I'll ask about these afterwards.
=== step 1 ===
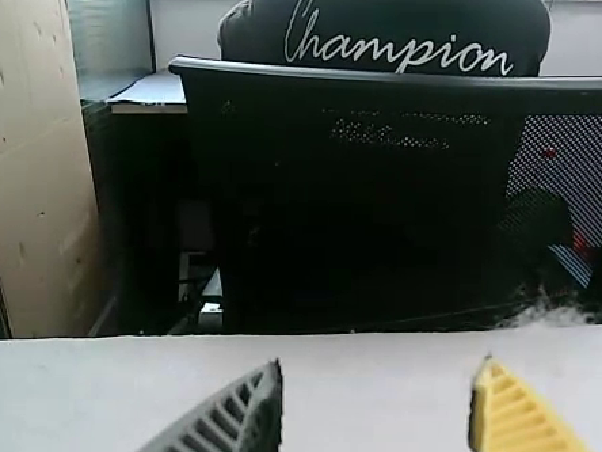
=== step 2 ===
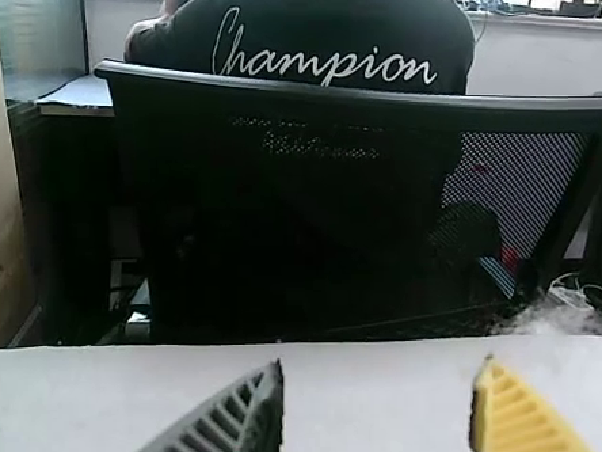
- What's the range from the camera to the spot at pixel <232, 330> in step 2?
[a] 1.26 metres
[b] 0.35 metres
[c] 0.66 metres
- [c]
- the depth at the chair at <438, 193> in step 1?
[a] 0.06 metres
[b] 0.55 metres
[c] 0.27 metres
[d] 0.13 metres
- [b]
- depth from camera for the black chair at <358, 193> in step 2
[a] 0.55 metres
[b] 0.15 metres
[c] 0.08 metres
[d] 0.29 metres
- [a]
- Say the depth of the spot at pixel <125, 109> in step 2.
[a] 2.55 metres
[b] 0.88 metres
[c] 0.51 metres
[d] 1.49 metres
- [c]
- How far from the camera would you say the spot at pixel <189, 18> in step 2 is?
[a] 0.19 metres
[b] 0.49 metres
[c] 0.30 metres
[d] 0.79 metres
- [d]
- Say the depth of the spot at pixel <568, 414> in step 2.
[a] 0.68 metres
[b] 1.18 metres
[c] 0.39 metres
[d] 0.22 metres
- [c]
